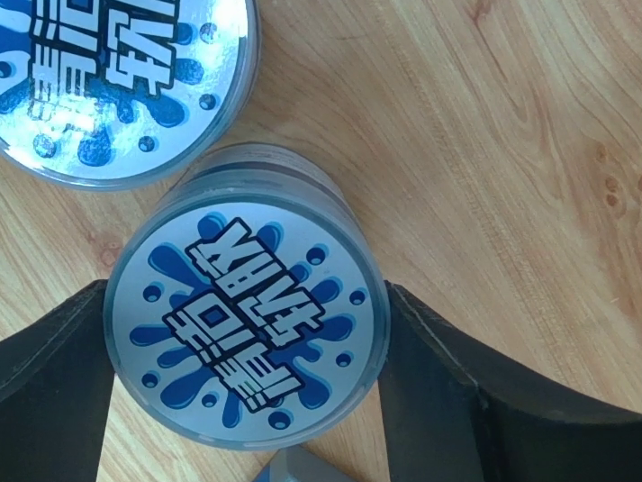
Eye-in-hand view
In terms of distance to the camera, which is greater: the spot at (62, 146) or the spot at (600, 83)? the spot at (600, 83)
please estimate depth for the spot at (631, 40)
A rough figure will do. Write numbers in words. one hundred eighty-seven millimetres
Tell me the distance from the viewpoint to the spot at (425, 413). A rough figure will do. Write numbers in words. seventy-two millimetres
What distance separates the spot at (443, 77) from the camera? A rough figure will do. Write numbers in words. one hundred eighty-five millimetres
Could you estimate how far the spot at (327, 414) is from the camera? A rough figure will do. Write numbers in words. one hundred twenty-five millimetres
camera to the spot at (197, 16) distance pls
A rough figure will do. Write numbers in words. one hundred nine millimetres
